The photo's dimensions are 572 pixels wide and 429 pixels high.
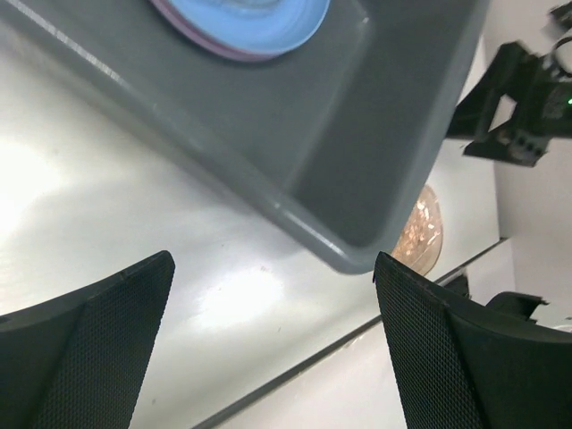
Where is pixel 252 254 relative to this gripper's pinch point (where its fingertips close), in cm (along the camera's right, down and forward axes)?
(-2.9, 2.1, 21.9)

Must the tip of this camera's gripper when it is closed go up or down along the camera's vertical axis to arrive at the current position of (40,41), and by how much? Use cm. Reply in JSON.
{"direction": "up", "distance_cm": 9.1}

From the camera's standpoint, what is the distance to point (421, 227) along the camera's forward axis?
1.751 feet

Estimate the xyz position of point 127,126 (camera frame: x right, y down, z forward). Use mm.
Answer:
(-132, -76, 291)

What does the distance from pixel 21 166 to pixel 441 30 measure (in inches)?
16.00

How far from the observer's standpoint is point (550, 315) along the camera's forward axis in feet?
1.44

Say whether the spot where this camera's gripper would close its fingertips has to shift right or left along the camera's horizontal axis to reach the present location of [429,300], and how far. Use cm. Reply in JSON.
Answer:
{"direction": "right", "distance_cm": 4.4}

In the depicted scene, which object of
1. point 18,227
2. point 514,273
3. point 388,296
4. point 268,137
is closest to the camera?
point 388,296

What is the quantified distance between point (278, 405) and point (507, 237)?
23.88 inches

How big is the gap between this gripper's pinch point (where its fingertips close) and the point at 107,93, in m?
0.11

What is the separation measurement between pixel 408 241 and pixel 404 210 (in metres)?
0.25

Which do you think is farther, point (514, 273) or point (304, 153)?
point (514, 273)

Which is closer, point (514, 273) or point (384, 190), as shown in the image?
point (384, 190)

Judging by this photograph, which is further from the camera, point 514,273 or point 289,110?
point 514,273

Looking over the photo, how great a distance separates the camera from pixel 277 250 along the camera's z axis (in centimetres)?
38.7

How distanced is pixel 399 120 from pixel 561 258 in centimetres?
56.5

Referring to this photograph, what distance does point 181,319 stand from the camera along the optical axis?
32.7cm

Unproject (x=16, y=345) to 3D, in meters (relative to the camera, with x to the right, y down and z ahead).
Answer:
(-0.048, 0.023, 0.062)

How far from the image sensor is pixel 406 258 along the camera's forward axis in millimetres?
515

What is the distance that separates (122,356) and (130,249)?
0.21 m

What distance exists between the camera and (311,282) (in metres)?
0.42

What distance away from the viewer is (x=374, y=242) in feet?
0.89

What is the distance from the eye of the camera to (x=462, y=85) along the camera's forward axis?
33.1 cm

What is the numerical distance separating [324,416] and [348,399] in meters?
0.04

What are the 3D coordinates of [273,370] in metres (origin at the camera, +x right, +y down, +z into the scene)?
(-0.014, 0.171, 0.391)

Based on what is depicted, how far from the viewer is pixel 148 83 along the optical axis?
17.0 cm

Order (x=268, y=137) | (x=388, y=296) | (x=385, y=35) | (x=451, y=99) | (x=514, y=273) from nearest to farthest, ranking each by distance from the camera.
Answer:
(x=388, y=296)
(x=451, y=99)
(x=268, y=137)
(x=385, y=35)
(x=514, y=273)
